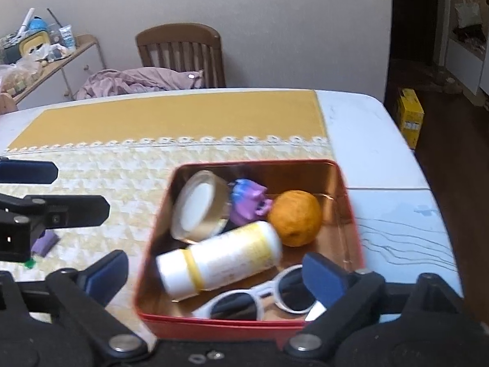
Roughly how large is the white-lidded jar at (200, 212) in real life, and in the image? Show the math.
Physical size ≈ 7.1 cm
Endpoints: (188, 242), (216, 175)
Size in the image = √((216 − 188)² + (242 − 175)²) = 73 px
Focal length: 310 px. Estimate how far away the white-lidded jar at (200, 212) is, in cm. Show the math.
Distance = focal length × physical size / size in the image = 310 × 7.1 / 73 = 30.2 cm
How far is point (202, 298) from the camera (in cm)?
26.8
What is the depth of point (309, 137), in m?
0.45
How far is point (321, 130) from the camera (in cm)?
45.9
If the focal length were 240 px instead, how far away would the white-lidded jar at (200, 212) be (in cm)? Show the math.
Distance = focal length × physical size / size in the image = 240 × 7.1 / 73 = 23.3 cm
